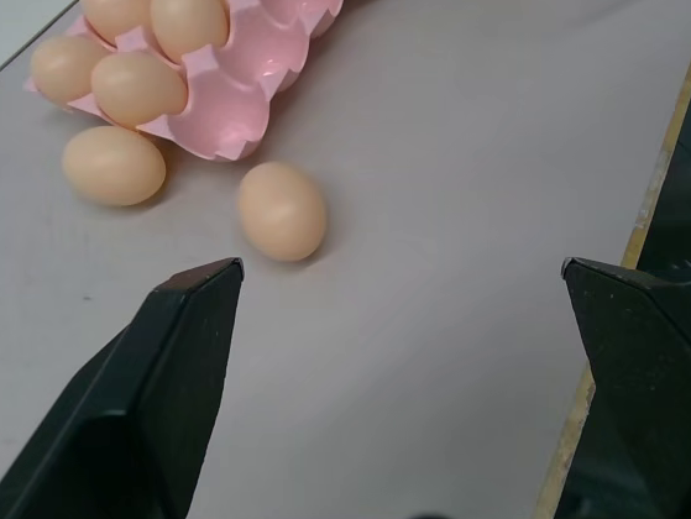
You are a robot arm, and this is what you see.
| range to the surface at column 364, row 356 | 0.204 m. |
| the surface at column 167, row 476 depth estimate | 0.066 m. |
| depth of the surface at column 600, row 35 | 0.268 m. |
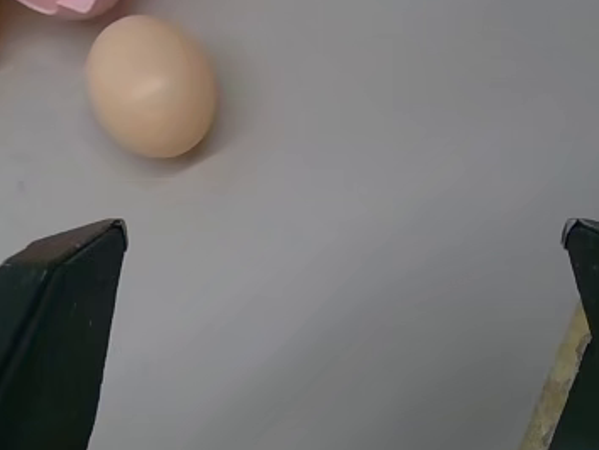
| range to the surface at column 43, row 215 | 0.212 m. |
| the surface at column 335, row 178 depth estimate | 0.211 m. |
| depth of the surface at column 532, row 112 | 0.220 m. |
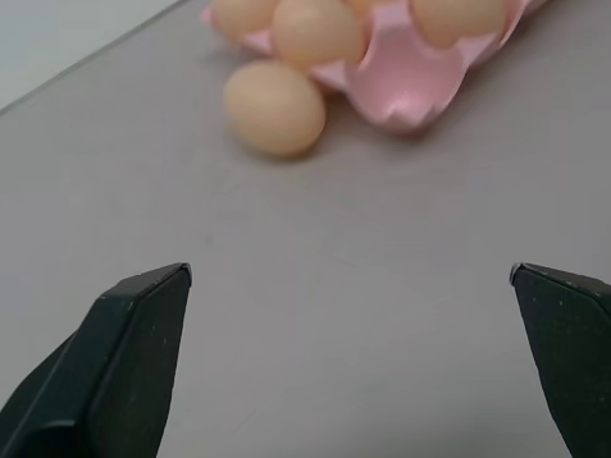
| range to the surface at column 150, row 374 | 0.075 m. |
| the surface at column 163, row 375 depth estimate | 0.082 m. |
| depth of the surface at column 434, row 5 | 0.220 m. |
